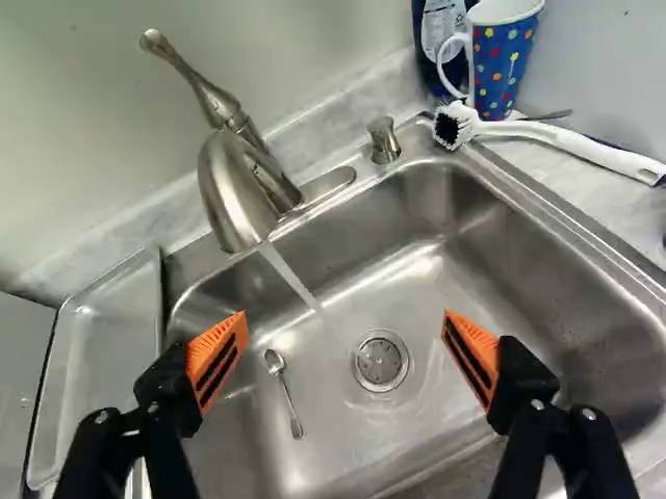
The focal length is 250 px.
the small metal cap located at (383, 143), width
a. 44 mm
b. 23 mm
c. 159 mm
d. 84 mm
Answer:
a. 44 mm
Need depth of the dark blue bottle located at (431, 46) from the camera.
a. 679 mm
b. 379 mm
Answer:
b. 379 mm
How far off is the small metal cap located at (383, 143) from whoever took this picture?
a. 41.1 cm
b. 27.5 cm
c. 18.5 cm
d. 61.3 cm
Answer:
a. 41.1 cm
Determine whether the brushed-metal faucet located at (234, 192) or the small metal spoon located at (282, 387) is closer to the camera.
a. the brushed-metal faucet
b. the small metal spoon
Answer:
a. the brushed-metal faucet
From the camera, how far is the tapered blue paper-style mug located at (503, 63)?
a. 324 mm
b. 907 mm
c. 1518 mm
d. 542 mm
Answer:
a. 324 mm
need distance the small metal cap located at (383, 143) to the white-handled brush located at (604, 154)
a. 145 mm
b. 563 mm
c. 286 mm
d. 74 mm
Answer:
c. 286 mm
